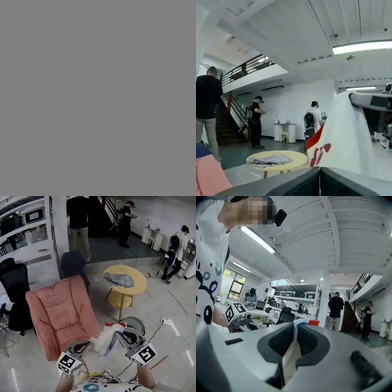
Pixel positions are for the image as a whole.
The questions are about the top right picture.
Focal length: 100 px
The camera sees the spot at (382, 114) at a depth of 189 mm.
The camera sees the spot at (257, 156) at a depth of 991 mm.
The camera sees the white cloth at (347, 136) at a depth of 149 mm.
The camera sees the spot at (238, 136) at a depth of 3874 mm.
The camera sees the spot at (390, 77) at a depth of 3244 mm.
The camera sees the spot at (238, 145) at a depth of 3259 mm.
